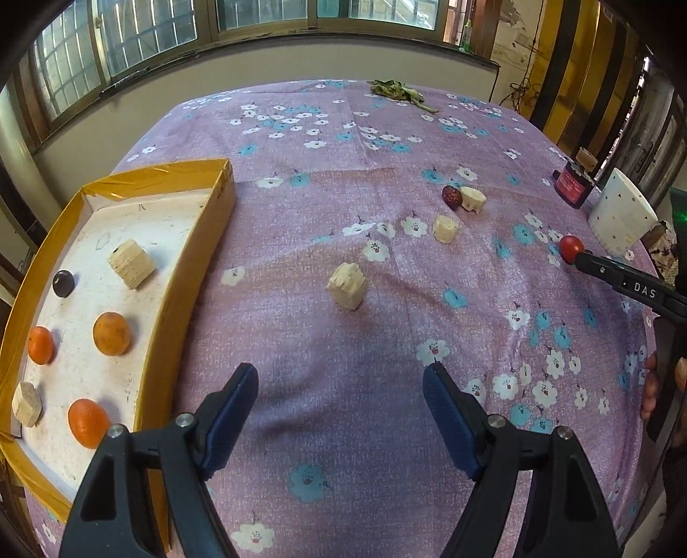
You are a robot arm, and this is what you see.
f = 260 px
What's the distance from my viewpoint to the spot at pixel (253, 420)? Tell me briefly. The spot at pixel (253, 420) sits 13.2 cm from the camera.
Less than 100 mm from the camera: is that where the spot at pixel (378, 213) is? no
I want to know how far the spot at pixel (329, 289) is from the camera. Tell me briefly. The spot at pixel (329, 289) sits 16.4 cm from the camera.
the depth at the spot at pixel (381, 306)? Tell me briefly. The depth of the spot at pixel (381, 306) is 17.1 cm.
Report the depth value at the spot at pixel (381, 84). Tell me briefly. The spot at pixel (381, 84) sits 41.5 cm from the camera.
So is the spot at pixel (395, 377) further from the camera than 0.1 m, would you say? yes
